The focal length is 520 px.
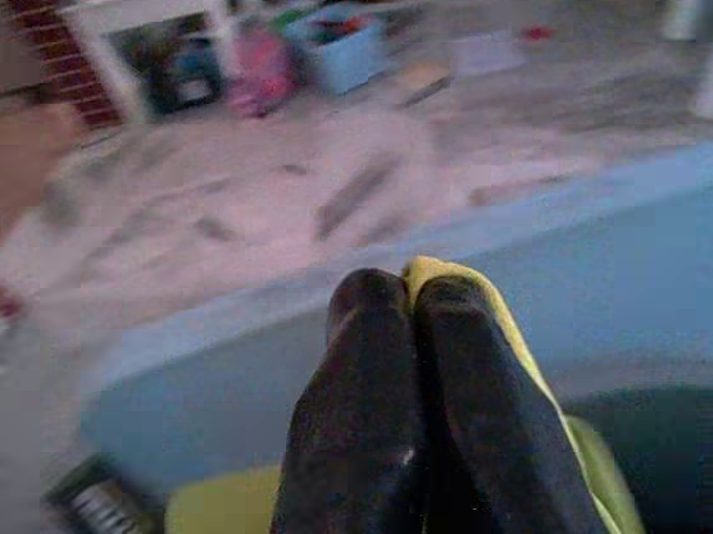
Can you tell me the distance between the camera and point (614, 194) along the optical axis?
235 millimetres

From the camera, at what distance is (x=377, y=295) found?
78 millimetres

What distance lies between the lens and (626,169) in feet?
0.81

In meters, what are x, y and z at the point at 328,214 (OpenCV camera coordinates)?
(-0.066, -0.125, 1.234)

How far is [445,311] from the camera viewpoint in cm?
7.2

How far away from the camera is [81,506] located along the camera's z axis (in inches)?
28.59

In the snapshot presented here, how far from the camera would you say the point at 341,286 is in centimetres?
8.6

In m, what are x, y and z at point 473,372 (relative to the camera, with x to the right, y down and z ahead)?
(0.014, 0.013, 0.061)

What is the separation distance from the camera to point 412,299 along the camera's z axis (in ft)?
0.27

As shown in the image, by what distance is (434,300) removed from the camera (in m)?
0.08

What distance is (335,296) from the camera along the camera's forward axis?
8.5cm

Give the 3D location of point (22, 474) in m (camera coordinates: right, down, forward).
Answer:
(-0.596, 0.371, 0.926)
